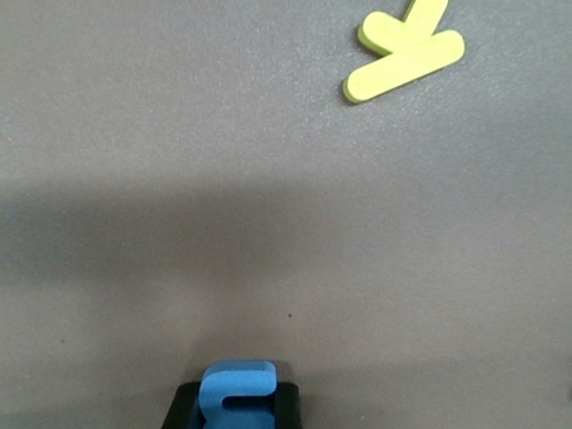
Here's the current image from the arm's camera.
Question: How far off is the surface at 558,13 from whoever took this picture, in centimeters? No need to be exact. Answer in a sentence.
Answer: In camera coordinates, the surface at 558,13 has a depth of 14 centimeters.

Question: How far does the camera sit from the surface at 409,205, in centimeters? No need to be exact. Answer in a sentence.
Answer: From the look of it, the surface at 409,205 is 15 centimeters from the camera.

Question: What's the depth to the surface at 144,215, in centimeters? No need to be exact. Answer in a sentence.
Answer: The estimated depth of the surface at 144,215 from the camera is 14 centimeters.

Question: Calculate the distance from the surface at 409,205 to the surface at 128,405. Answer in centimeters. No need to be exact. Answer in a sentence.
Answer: Measured in 3D, the distance from the surface at 409,205 to the surface at 128,405 is 11 centimeters.

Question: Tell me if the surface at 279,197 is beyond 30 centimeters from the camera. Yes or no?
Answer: no

